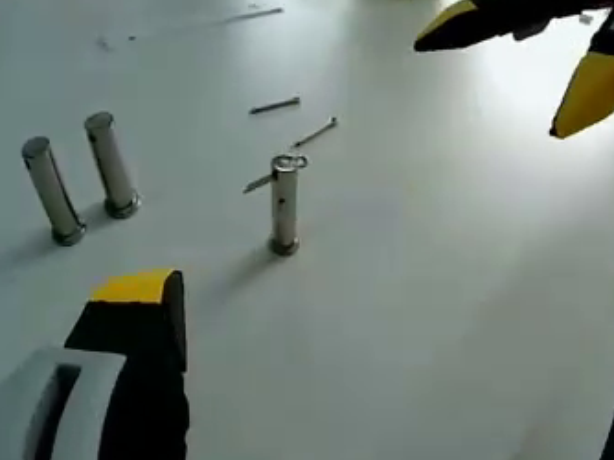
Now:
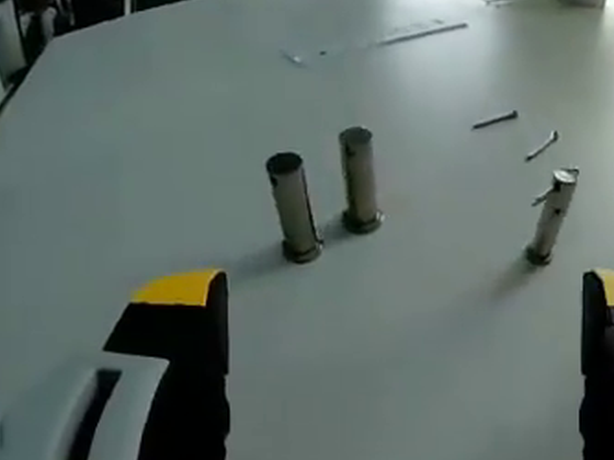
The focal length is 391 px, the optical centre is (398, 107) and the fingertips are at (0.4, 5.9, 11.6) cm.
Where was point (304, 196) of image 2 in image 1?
[57, 180]
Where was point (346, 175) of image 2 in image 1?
[96, 160]
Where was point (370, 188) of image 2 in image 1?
[121, 172]
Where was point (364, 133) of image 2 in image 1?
[108, 118]
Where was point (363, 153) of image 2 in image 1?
[104, 138]
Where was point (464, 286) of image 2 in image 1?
[207, 272]
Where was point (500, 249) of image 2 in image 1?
[245, 237]
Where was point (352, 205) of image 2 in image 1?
[107, 189]
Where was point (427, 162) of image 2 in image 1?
[200, 146]
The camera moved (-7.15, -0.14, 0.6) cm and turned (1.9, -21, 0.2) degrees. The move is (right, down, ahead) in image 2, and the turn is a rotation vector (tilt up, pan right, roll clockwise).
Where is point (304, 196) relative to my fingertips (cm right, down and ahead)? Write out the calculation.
Same point in image 1: (57, 180)
Lens distortion: too large to triangulate
Depth ~ 20.1 cm
Right of the camera ~ -5.0 cm
Down from the camera ~ 4.7 cm
From the fingertips = (right, down, depth) - fingertips = (-5.0, 4.7, 20.1) - (0.4, 5.9, 11.6) = (-5.4, -1.2, 8.5) cm
If I closed now, would that point be between the fingertips? no
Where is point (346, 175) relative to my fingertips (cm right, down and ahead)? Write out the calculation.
Same point in image 1: (96, 160)
Lens distortion: too large to triangulate
Depth ~ 22.0 cm
Right of the camera = (x - centre x) * depth / focal length = (346 - 398) * 22.0 / 391 = -2.9 cm
Down from the camera = (y - centre y) * depth / focal length = (175 - 107) * 22.0 / 391 = 3.8 cm
From the fingertips = (right, down, depth) - fingertips = (-2.9, 3.8, 22.0) - (0.4, 5.9, 11.6) = (-3.3, -2.1, 10.4) cm
If I closed now, would that point be between the fingertips? no
